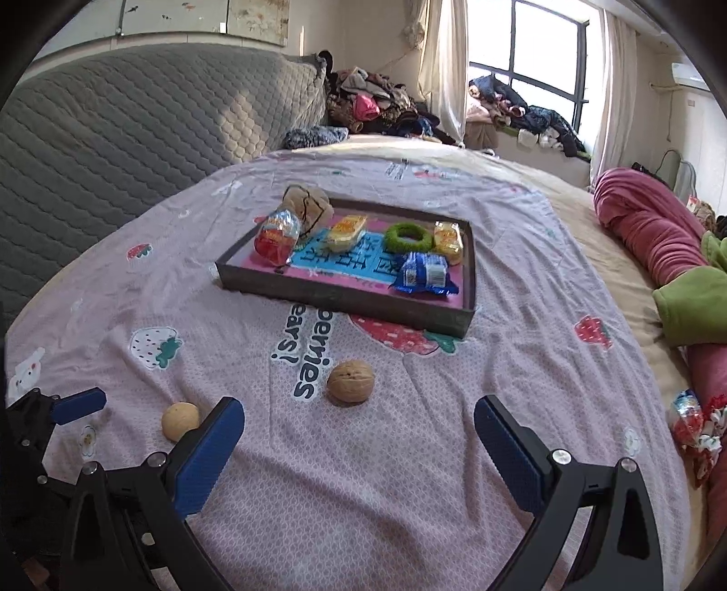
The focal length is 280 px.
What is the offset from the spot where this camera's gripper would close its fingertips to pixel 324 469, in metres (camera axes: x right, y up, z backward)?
(-0.025, -0.062, -0.032)

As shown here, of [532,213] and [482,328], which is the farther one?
[532,213]

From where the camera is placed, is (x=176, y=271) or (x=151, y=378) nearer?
(x=151, y=378)

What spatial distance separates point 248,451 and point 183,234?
428mm

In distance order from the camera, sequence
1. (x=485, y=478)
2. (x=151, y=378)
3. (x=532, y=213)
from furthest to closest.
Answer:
(x=532, y=213)
(x=151, y=378)
(x=485, y=478)

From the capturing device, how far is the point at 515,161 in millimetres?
2072

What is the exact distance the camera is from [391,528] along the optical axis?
132 mm

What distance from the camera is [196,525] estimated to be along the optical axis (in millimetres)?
117

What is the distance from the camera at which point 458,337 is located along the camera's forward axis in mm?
267

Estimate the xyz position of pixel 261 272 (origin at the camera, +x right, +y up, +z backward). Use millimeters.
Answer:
(-110, 51, -292)

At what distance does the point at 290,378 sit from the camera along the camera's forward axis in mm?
224

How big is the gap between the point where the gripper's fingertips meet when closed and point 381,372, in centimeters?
10.3

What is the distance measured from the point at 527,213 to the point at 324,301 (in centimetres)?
53.0

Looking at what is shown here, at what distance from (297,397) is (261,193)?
0.504 meters

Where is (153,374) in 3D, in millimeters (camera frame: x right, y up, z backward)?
(-198, -54, -208)

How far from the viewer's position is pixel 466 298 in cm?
29.8

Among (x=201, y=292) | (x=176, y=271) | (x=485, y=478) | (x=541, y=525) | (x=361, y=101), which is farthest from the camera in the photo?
(x=361, y=101)

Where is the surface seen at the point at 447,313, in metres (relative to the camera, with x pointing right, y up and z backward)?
(0.083, 0.004, -0.257)

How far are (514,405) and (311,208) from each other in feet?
1.225

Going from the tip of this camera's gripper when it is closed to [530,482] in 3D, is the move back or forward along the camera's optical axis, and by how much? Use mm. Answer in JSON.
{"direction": "back", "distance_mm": 67}

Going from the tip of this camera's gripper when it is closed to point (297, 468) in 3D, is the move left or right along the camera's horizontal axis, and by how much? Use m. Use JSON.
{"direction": "left", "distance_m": 0.042}

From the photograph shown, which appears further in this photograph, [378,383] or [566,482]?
[378,383]

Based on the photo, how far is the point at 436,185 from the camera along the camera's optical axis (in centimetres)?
60.2

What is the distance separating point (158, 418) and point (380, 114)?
6.355 feet

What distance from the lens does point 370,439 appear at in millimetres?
180

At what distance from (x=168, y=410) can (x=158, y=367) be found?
70 mm

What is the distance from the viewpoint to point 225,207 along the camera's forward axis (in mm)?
498
